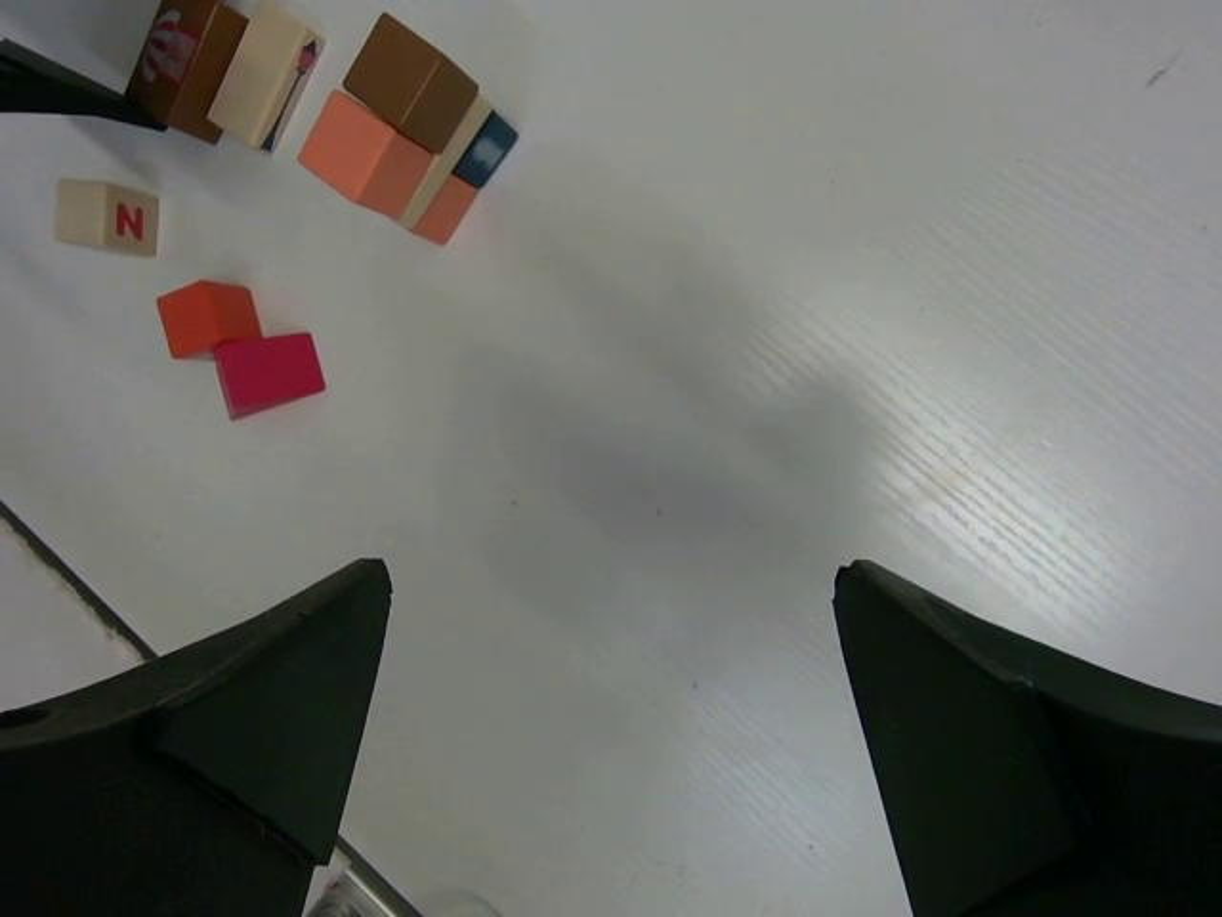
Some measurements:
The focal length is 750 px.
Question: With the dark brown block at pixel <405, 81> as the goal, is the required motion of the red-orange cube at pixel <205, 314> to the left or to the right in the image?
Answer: Right.

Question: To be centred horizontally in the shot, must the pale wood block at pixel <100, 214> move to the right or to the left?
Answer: Right.

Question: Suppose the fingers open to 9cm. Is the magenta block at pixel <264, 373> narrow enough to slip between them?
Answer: Yes.

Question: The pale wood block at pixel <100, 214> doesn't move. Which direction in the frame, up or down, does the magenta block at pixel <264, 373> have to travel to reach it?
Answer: Up.

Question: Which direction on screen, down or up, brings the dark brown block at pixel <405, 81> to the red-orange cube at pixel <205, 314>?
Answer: Down.

